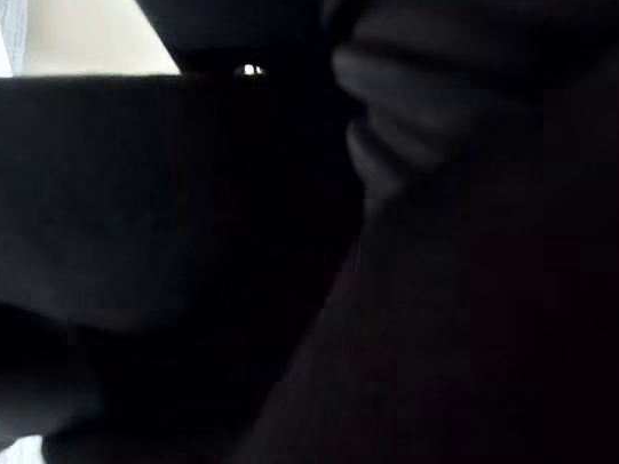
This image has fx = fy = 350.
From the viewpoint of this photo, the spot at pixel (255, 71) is 8 cm away.
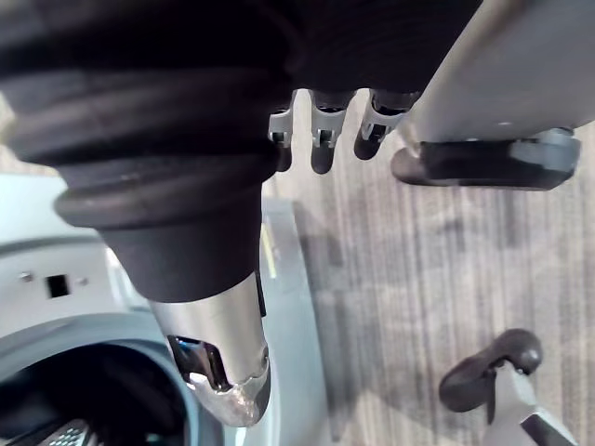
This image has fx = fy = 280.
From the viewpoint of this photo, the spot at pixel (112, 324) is 26 cm away.
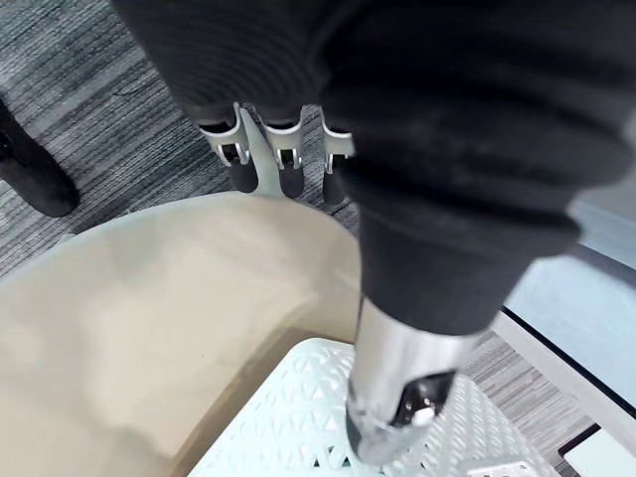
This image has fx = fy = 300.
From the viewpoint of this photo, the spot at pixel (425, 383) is 7 cm away.
